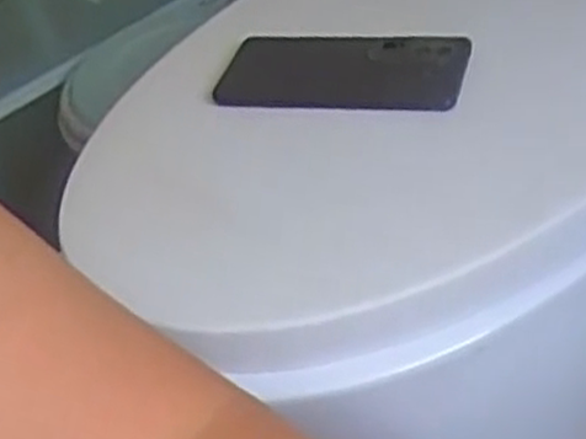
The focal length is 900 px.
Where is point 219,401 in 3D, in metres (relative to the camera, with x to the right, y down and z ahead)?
(-0.023, 0.059, 0.297)

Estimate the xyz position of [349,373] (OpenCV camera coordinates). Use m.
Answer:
(0.030, 0.081, 0.478)

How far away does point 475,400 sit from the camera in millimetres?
537

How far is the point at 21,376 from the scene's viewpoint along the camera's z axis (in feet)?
0.823

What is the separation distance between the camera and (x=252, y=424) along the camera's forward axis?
0.963 ft

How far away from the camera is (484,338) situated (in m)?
0.480

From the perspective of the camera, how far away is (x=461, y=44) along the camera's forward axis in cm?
58.8

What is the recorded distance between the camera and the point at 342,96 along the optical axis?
56.9 centimetres

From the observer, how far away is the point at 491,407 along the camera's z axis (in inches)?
22.15

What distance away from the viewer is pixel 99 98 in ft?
3.419

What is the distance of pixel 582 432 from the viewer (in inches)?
28.89

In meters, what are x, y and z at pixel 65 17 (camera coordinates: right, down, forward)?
(-0.248, -0.223, 1.001)

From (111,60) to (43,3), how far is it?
9.4 centimetres
